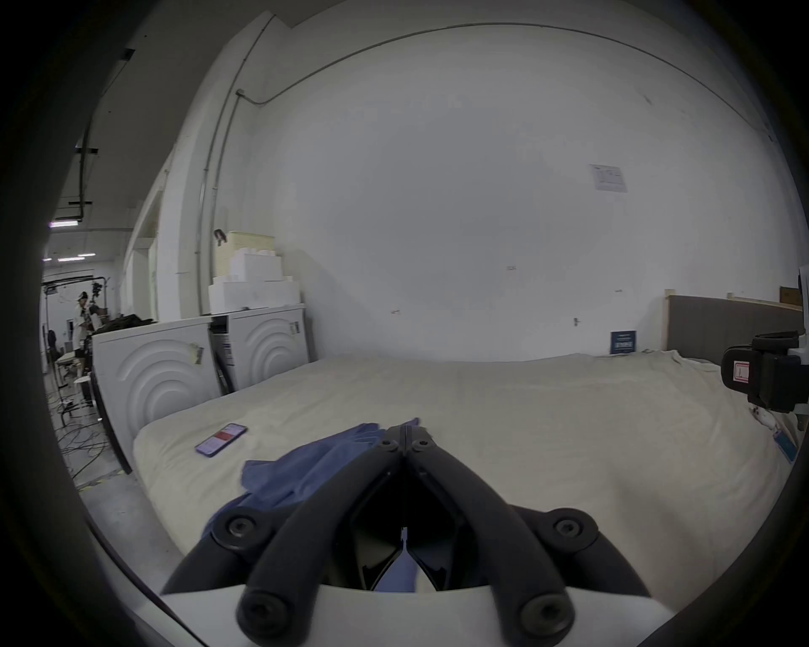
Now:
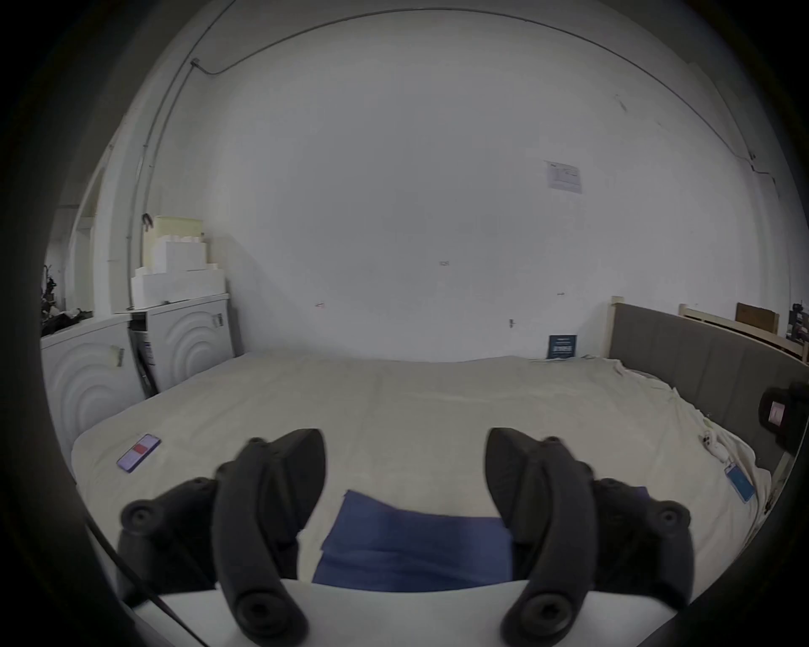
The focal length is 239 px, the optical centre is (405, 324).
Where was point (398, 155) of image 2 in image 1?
[458, 170]
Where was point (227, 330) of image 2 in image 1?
[303, 337]
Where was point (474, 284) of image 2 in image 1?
[539, 286]
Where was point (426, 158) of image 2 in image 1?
[484, 172]
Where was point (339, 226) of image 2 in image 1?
[411, 238]
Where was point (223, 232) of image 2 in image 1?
[294, 247]
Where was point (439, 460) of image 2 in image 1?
[529, 434]
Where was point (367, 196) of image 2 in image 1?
[435, 210]
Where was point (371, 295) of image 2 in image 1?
[445, 301]
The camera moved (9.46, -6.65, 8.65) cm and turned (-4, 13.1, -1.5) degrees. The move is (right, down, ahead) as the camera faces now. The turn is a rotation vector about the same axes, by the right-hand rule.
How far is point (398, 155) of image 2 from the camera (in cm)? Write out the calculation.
In image 1: (458, 170)
Lens distortion: too large to triangulate
Estimated depth ≈ 100.1 cm
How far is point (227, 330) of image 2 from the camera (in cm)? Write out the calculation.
In image 1: (303, 337)
Lens distortion: too large to triangulate
Estimated depth ≈ 114.9 cm
